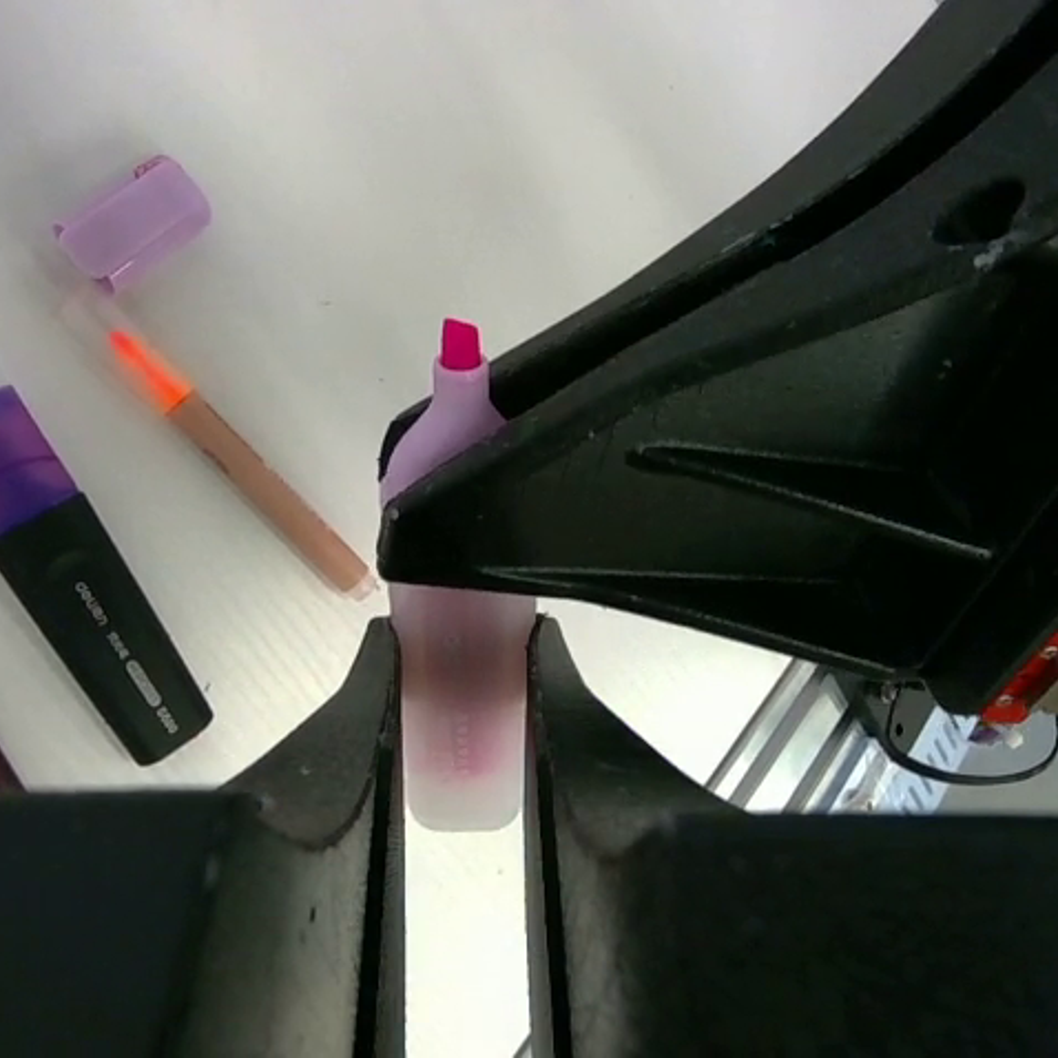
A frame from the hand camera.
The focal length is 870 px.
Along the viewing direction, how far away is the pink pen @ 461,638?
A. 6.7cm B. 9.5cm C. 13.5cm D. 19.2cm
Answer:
C
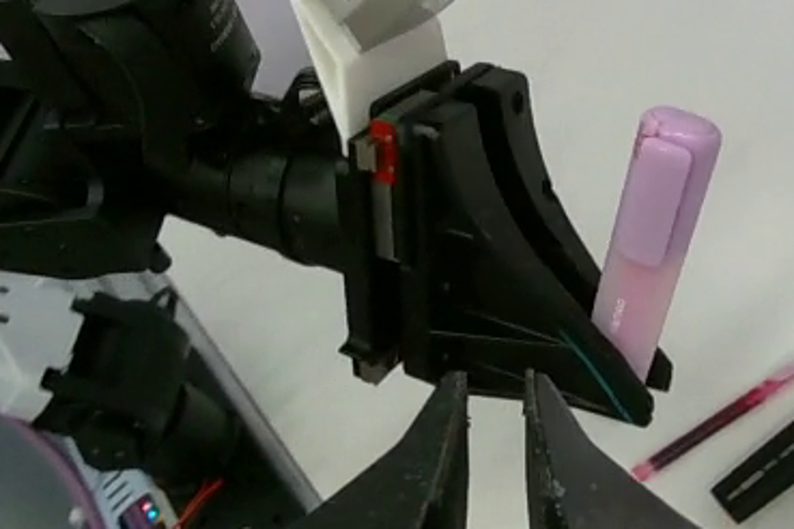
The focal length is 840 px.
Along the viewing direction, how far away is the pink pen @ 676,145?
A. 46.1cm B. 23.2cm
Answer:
B
